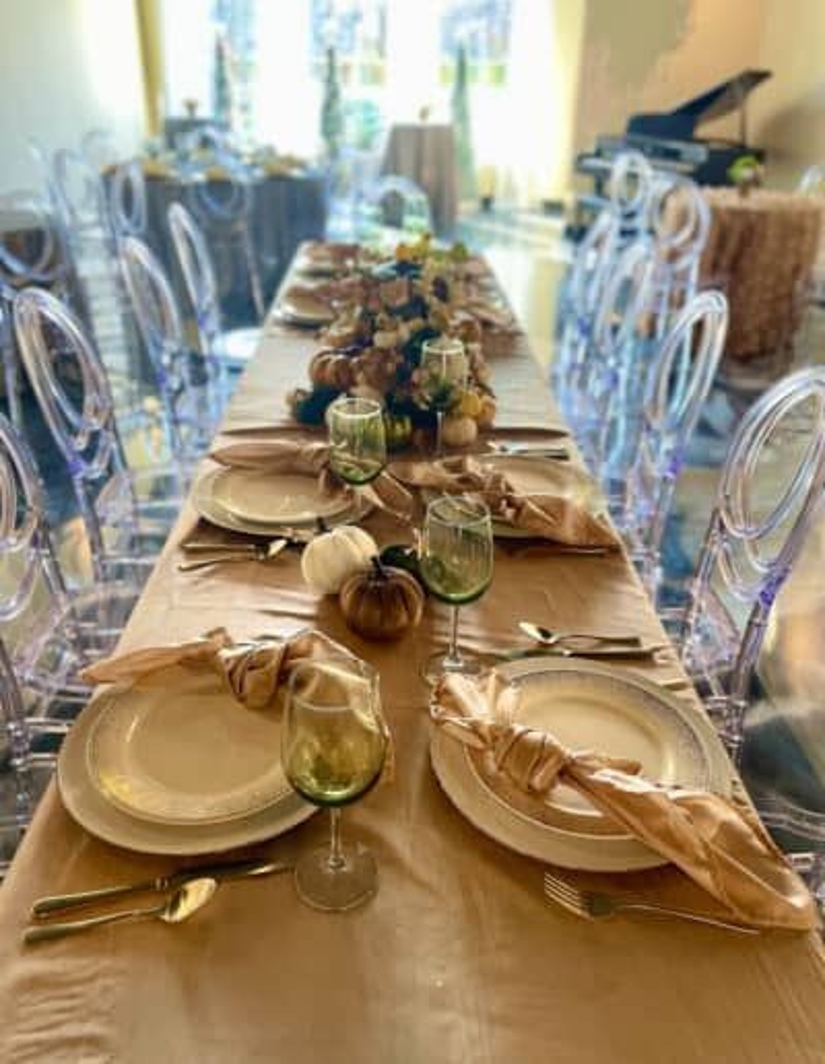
the gold knife near (157, 885) depth estimate:
1.139 m.
more distant: the white dinner plate near (601, 730) or the green stemmed wine glass near (335, 770):
The white dinner plate.
sensor-to-point (370, 865) distance:
1.172 m.
sensor-to-champagne satin napkin near (634, 805) distance:
1.146 m.
point (114, 891) z-depth:
1.132 m.
camera-to-point (104, 778) distance:
1.230 m.
point (417, 895) depth (from camera):
1.148 m.
distance from point (417, 895) to the champagne satin napkin near (634, 805):
0.192 m.
